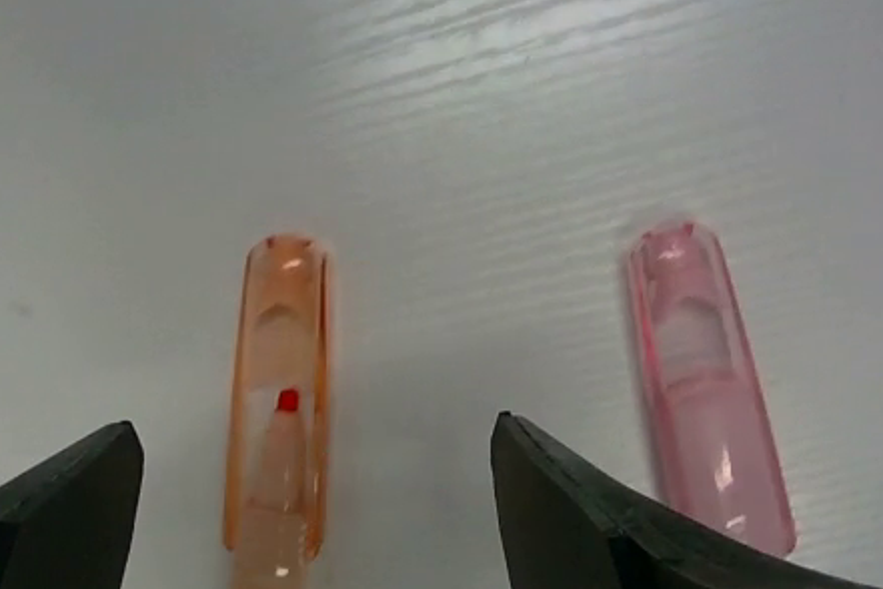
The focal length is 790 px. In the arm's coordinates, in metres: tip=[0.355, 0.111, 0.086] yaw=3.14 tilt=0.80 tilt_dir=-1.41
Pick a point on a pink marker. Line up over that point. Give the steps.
Pink marker: pixel (709, 423)
Where the gripper would land: (362, 387)
Offset right in the picture: about 0.084 m
Offset up in the picture: about -0.007 m
Picture right, in the arm's axes = (cos(yaw), sin(yaw)) = (cos(3.14), sin(3.14)) = (-1.000, 0.002)
Picture up, in the arm's axes = (-sin(yaw), cos(yaw)) = (-0.002, -1.000)
Move = offset right * picture right + offset up * picture up = 0.084 * (-1.000, 0.002) + (-0.007) * (-0.002, -1.000) = (-0.084, 0.007) m
Target = tip + move = (0.355, 0.111) + (-0.084, 0.007) = (0.271, 0.118) m
Length of the move = sqrt((-0.084)^2 + 0.007^2) = 0.084 m
Lined up to begin with (within 0.02 m)? 0.084 >= 0.02, so no
